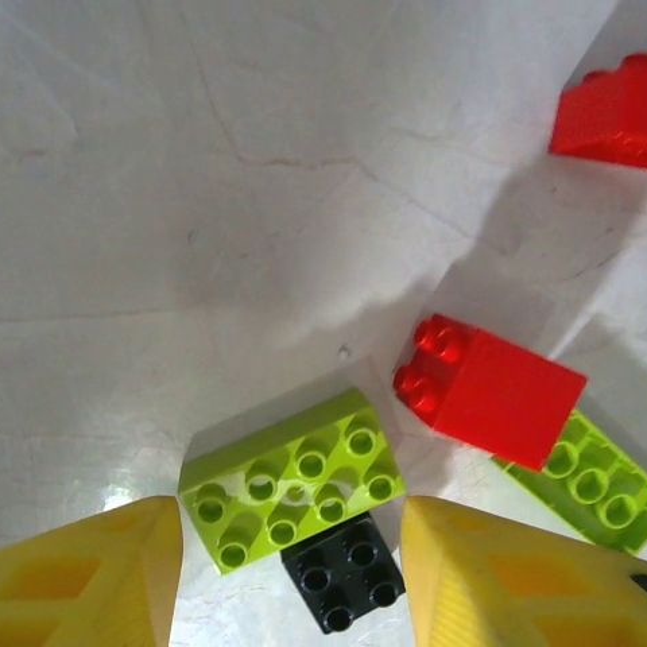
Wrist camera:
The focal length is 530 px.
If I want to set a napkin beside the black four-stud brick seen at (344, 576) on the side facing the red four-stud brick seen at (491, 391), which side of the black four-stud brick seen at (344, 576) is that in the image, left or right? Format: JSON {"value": "right"}
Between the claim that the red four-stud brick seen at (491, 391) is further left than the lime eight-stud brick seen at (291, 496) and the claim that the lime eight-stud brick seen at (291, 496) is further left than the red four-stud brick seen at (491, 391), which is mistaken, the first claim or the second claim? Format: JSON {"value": "the first claim"}
